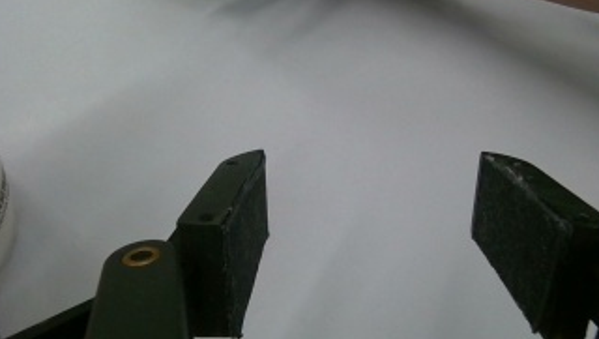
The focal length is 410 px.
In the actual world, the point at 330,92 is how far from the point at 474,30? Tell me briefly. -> It comes to 144mm.
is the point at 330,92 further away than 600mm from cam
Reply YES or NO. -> NO
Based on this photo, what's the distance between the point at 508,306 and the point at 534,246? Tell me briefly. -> ~145mm
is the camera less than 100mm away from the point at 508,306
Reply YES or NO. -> NO
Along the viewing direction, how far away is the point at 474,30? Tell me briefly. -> The depth is 311mm.
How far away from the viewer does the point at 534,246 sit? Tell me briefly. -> I'd say 77mm.
